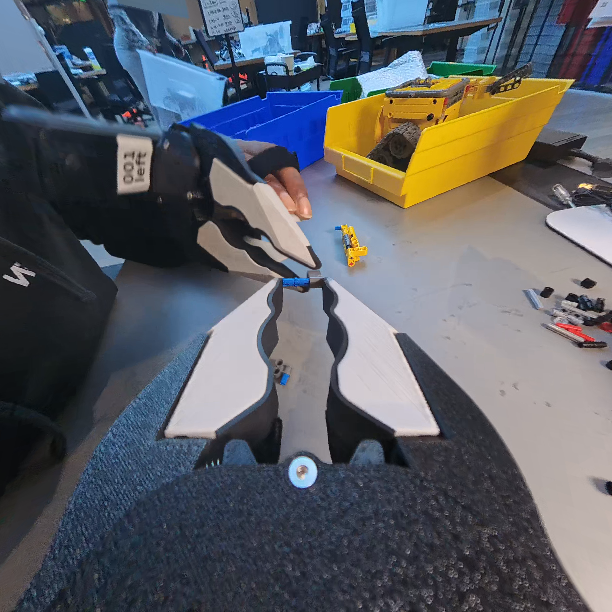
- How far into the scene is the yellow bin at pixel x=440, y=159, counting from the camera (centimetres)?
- The yellow bin at pixel x=440, y=159 sits about 33.9cm away.
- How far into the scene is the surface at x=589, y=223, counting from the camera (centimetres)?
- The surface at x=589, y=223 sits about 29.9cm away.
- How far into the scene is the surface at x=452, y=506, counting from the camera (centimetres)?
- The surface at x=452, y=506 sits about 4.7cm away.
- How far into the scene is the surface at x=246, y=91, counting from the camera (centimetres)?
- The surface at x=246, y=91 sits about 241.6cm away.
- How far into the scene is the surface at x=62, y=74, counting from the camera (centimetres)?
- The surface at x=62, y=74 sits about 184.0cm away.
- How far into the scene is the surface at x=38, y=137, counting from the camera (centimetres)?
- The surface at x=38, y=137 sits about 13.3cm away.
